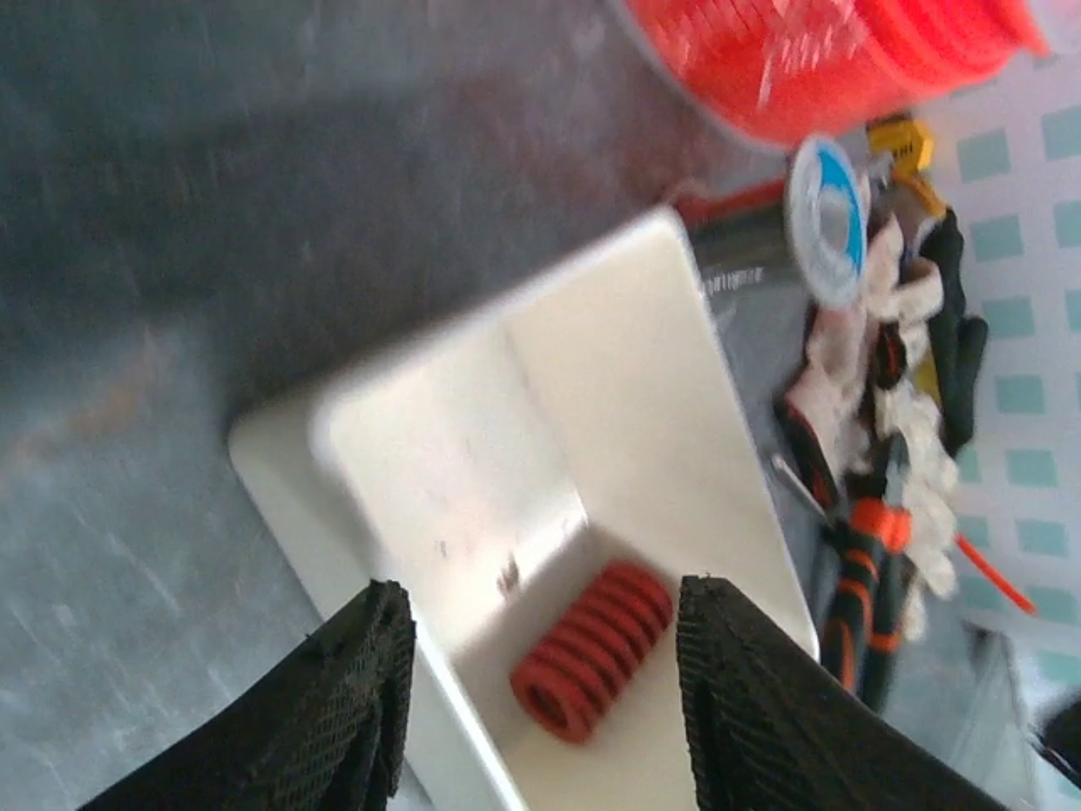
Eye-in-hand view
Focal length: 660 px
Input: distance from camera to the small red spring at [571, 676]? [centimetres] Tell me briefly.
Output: Somewhere near 19.4 cm.
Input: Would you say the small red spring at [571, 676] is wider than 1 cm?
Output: Yes
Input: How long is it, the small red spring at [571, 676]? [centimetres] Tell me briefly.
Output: About 5.8 cm, I think.
